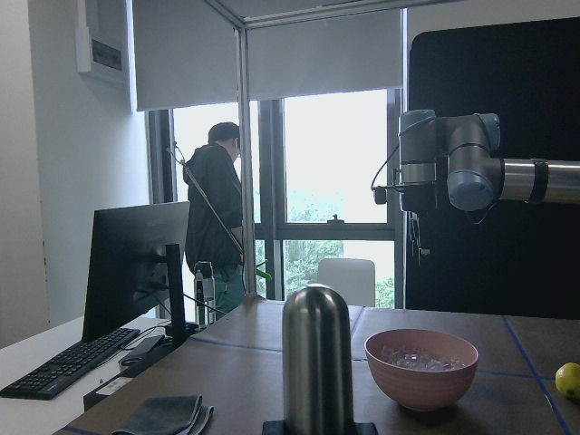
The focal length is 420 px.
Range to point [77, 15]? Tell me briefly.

Close to 2.25 m.

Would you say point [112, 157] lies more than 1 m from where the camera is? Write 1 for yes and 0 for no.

1

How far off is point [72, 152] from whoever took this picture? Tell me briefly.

2.21 m.

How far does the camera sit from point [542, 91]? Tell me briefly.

Around 2.01 m.

